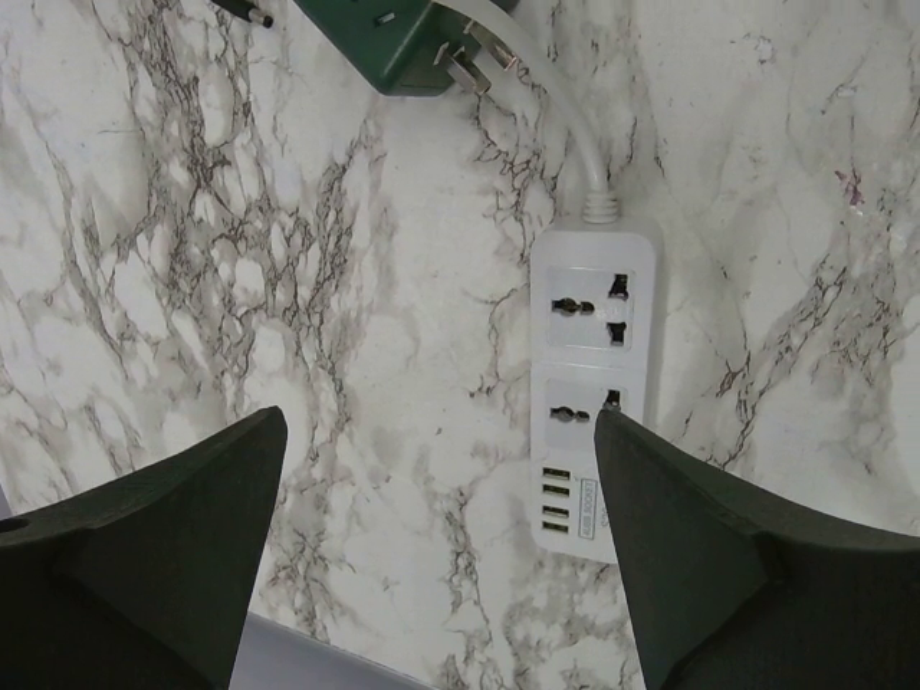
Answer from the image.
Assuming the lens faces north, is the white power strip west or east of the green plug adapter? east
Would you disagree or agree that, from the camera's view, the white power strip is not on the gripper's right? disagree
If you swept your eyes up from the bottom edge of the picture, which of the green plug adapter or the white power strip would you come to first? the white power strip
